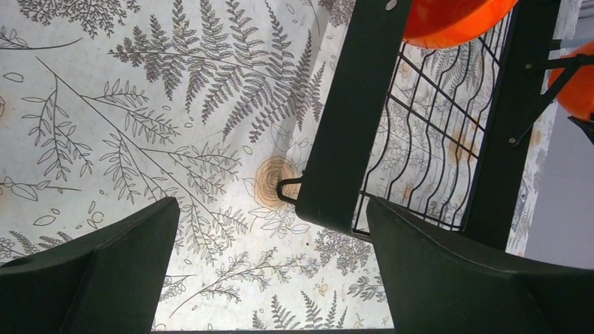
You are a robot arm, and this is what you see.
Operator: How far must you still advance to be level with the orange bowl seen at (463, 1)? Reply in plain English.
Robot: About 0.149 m, forward only.
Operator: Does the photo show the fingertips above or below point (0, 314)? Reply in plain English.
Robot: The fingertips appear above point (0, 314) in the photo.
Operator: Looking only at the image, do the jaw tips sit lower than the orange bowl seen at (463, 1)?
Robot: Yes.
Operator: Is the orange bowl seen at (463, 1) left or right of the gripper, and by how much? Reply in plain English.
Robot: It comes to 0.133 m right.
